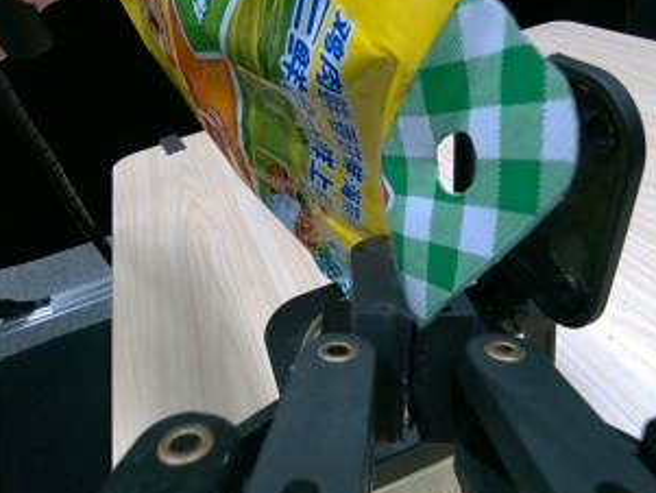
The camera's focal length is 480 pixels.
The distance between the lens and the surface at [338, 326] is 8.9 cm.
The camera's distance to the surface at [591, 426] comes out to 5.5 cm.
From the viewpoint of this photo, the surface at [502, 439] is 5.9 cm away.
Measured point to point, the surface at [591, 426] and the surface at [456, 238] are 3.1 cm apart.
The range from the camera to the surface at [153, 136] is 121.8 cm.
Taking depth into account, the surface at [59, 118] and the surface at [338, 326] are 125.4 cm apart.
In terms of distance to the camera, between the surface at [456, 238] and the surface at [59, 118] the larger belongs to the surface at [59, 118].
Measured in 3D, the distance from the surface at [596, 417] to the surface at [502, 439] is 1.2 cm.
